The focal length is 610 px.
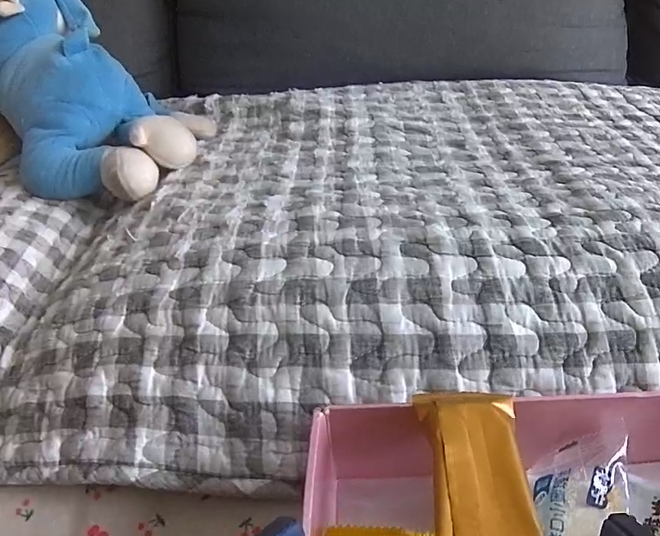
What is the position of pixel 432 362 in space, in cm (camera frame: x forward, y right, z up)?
(27.7, 4.7, -4.4)

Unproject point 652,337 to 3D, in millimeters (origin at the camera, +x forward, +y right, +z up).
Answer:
(268, 156, -30)

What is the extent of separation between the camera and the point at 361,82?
0.679 meters

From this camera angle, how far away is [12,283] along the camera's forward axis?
0.394m

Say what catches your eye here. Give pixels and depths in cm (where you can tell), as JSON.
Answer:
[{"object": "long gold bar", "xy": [487, 508], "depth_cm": 18.4}, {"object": "blue plush toy", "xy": [69, 95], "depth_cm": 51.6}, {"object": "grey checked quilt", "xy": [452, 256], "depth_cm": 31.9}, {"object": "clear blue-printed packet", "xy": [575, 508]}]

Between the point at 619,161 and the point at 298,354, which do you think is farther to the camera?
the point at 619,161

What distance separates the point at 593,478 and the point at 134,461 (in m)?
0.200

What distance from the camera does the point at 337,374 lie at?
0.279m

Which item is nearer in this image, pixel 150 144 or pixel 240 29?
pixel 150 144

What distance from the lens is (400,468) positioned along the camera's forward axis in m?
0.254

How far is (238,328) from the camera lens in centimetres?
30.1

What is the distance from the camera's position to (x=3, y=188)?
515mm

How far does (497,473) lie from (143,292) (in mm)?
219

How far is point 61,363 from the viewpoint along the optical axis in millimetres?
308

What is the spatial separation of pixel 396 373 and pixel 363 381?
0.051 ft

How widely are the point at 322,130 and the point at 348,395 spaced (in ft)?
1.077

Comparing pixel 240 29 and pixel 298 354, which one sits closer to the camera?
pixel 298 354

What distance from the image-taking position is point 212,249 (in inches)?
13.89
